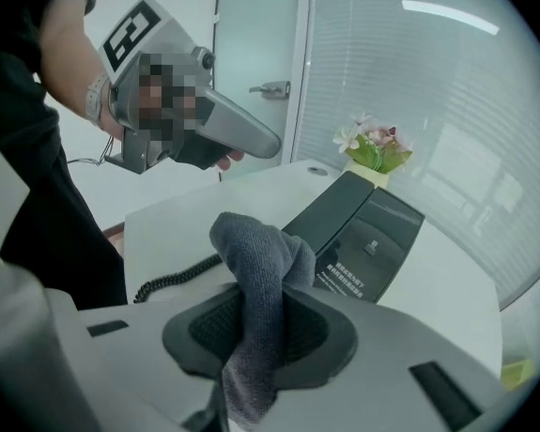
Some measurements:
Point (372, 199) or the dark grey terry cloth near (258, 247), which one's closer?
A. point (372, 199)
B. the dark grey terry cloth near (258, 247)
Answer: B
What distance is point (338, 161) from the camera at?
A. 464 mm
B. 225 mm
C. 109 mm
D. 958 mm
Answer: A
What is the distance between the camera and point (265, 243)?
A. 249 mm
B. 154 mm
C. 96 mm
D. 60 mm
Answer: C
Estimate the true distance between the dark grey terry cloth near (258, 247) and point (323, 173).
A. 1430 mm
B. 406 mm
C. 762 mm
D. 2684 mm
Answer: B
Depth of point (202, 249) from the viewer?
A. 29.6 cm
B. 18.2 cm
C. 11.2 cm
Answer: B
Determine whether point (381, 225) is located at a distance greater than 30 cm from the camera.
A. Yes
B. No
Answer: B
